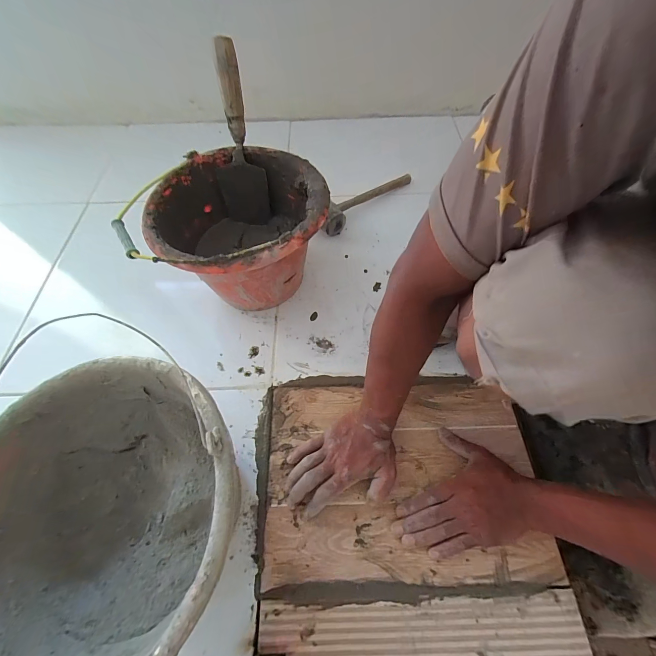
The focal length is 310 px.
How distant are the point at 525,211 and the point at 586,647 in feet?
1.71

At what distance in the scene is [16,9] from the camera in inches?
26.02

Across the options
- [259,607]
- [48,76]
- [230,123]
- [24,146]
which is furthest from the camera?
[24,146]

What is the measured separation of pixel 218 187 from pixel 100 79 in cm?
61.1

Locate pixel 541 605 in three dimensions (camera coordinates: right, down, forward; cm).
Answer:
(26.8, 34.7, 38.8)

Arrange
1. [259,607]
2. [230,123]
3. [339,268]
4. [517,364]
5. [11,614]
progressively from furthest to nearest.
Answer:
1. [339,268]
2. [230,123]
3. [259,607]
4. [11,614]
5. [517,364]

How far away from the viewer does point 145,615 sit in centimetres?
30.9

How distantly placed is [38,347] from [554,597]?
2238 mm

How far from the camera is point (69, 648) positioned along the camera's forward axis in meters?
0.28

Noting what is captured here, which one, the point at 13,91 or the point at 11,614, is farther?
the point at 13,91

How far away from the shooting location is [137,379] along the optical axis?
0.37 meters

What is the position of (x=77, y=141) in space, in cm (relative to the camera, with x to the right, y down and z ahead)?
(-82.3, -61.4, 101.8)

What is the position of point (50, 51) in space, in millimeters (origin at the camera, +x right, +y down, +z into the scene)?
(-672, -669, 750)

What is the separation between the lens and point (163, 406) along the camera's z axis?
400 millimetres

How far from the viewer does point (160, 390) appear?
15.30 inches

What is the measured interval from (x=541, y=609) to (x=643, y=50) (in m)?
0.55

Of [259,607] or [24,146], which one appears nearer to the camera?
[259,607]

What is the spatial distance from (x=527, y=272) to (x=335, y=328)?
413 millimetres

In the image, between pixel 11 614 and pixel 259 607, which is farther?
pixel 259 607

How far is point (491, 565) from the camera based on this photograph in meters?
0.41

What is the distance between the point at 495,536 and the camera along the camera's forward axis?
1.342 feet

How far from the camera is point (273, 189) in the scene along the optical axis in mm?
588

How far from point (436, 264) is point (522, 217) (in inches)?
3.33
